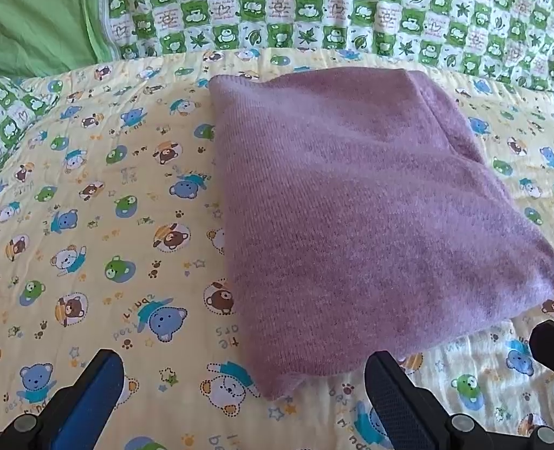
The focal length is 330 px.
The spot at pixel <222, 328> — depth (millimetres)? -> 232 millimetres
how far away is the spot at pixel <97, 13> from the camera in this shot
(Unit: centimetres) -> 42.4 centimetres
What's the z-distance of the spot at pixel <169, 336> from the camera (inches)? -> 8.8 inches
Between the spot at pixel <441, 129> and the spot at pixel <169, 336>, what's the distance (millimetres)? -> 294 millimetres
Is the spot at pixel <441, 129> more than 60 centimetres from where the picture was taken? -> no
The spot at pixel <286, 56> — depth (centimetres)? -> 46.7 centimetres
